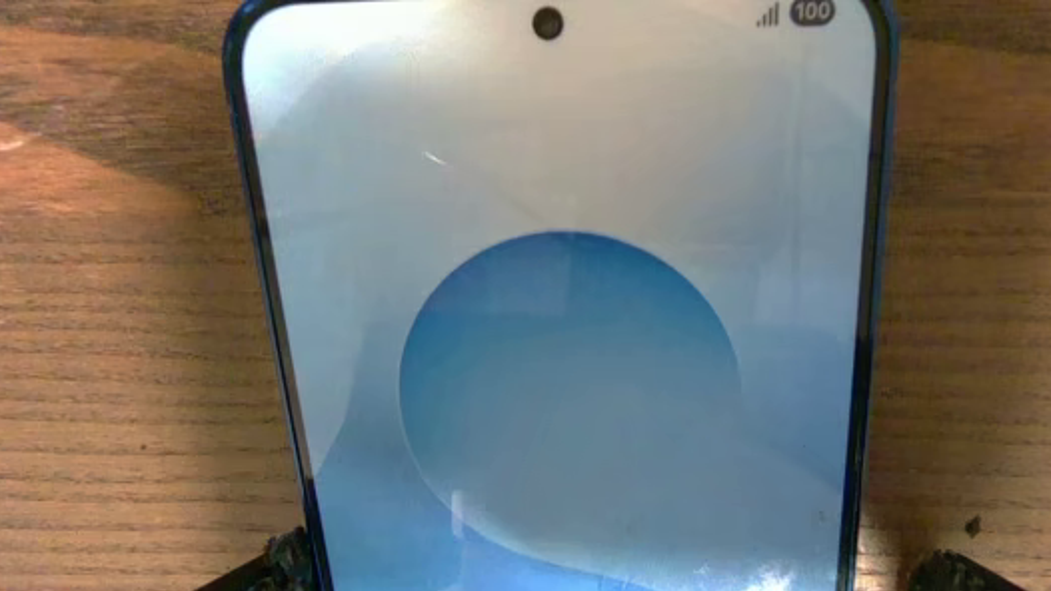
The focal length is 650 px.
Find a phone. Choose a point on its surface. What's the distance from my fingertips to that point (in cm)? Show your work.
Where the fingertips would meet: at (612, 589), depth ≈ 9.5 cm
Phone: at (566, 180), depth ≈ 7.6 cm
Forward = object depth - fingertip depth = 7.6 - 9.5 = -1.9 cm
Right of the fingertips ≈ -0.5 cm
Down from the fingertips ≈ -5.5 cm
Total distance = √(forward² + right² + down²) = √((-1.9)² + (-0.5)² + (-5.5)²) = 5.8 cm
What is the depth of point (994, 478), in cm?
9.5
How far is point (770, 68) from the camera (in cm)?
7.2
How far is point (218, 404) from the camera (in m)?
0.096
